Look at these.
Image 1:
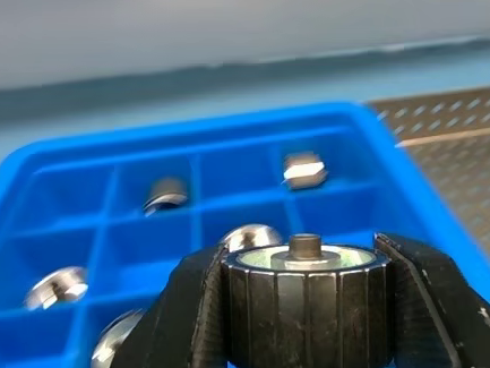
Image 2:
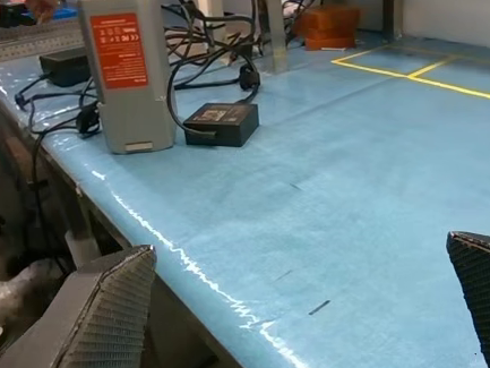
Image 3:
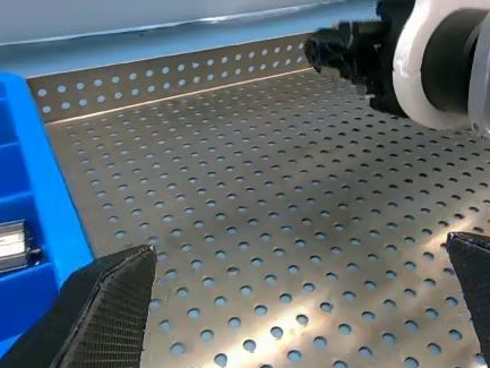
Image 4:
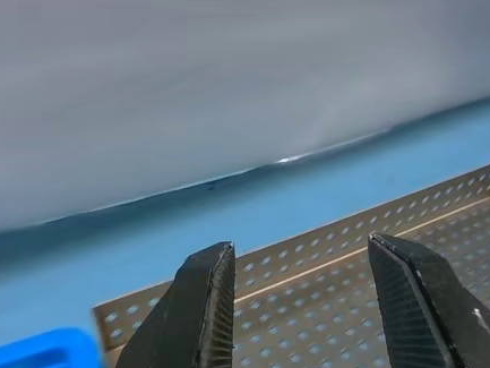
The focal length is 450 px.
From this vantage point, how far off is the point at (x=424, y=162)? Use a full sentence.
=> The distance from the camera to the point at (x=424, y=162) is 0.597 m.
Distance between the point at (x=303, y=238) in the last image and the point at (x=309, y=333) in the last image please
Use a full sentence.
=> The point at (x=309, y=333) in the last image lies at a distance from the point at (x=303, y=238) in the last image of about 0.090 m.
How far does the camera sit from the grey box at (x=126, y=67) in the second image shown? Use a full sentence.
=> The camera's distance to the grey box at (x=126, y=67) in the second image shown comes out to 0.547 m.
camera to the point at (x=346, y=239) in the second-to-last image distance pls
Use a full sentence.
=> Along the camera's viewing axis, the point at (x=346, y=239) in the second-to-last image is 0.313 m out.
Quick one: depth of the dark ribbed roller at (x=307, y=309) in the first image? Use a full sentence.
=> The range from the camera to the dark ribbed roller at (x=307, y=309) in the first image is 0.075 m.
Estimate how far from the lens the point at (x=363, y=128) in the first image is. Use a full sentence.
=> Looking through the camera, the point at (x=363, y=128) in the first image is about 0.281 m away.
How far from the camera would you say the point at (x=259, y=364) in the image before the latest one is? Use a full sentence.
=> The point at (x=259, y=364) in the image before the latest one is at a depth of 0.238 m.
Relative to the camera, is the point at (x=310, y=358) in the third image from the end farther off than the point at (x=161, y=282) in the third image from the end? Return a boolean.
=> false
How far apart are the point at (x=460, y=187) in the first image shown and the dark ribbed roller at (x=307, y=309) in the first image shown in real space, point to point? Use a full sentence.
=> The actual distance between the point at (x=460, y=187) in the first image shown and the dark ribbed roller at (x=307, y=309) in the first image shown is close to 0.329 m.
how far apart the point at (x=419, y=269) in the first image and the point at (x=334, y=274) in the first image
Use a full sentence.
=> The direct distance between the point at (x=419, y=269) in the first image and the point at (x=334, y=274) in the first image works out to 0.015 m.
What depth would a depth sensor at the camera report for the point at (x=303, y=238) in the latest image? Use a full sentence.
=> Along the camera's viewing axis, the point at (x=303, y=238) in the latest image is 0.408 m out.
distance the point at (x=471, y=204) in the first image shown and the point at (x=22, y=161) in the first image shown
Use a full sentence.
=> From the point at (x=471, y=204) in the first image shown to the point at (x=22, y=161) in the first image shown it is 0.323 m.
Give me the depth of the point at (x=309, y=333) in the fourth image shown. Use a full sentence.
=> The camera sees the point at (x=309, y=333) in the fourth image shown at a depth of 0.349 m.
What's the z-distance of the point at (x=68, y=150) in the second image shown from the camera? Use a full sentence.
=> The distance from the camera to the point at (x=68, y=150) in the second image shown is 0.639 m.
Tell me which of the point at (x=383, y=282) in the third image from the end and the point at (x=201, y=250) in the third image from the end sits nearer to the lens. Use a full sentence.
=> Of the point at (x=383, y=282) in the third image from the end and the point at (x=201, y=250) in the third image from the end, the shallower in depth is the point at (x=383, y=282) in the third image from the end.
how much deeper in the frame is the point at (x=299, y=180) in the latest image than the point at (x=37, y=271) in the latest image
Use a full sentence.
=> The additional distance from the camera to the point at (x=299, y=180) in the latest image, beyond the point at (x=37, y=271) in the latest image, is 0.113 m.
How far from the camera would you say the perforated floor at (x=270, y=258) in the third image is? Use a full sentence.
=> In camera coordinates, the perforated floor at (x=270, y=258) in the third image has a depth of 0.298 m.
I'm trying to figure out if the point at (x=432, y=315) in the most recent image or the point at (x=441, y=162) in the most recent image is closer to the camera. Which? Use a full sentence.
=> Out of the point at (x=432, y=315) in the most recent image and the point at (x=441, y=162) in the most recent image, closest to the camera is the point at (x=432, y=315) in the most recent image.
